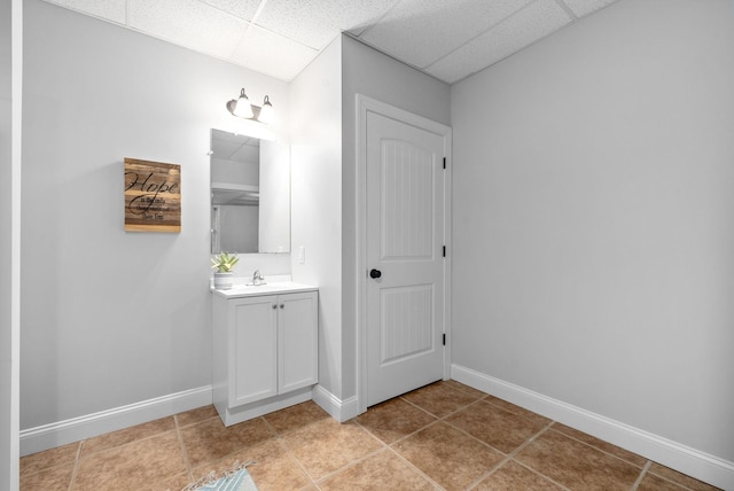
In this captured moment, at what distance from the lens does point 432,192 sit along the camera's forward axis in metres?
2.84

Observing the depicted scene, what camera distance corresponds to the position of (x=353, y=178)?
236 centimetres

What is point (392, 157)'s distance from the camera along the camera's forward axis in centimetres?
256

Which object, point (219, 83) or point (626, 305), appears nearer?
point (626, 305)

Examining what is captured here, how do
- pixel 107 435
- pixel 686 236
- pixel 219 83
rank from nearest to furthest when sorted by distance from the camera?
1. pixel 686 236
2. pixel 107 435
3. pixel 219 83

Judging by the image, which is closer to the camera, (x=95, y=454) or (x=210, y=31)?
(x=95, y=454)

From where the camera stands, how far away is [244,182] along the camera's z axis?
2.65 meters

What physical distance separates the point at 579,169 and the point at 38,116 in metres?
3.34

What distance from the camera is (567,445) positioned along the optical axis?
197 cm

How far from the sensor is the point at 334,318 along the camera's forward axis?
2.36 m

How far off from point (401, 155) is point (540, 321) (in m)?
1.61

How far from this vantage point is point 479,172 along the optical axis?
275cm

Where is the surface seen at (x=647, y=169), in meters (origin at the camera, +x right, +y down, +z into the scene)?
(1.59, -0.43, 1.88)

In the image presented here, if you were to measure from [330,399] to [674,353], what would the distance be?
2.06m

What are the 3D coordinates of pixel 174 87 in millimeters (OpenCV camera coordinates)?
(-1386, -1138, 2387)

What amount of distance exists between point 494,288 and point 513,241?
1.33ft

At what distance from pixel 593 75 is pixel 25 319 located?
3734 mm

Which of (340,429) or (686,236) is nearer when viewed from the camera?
(686,236)

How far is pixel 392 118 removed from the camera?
256 cm

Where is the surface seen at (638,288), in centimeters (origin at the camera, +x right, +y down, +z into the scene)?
(158, 25, 192)

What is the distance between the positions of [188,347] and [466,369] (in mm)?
2226

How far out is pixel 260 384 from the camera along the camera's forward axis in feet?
7.40

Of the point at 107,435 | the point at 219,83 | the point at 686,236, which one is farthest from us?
the point at 219,83
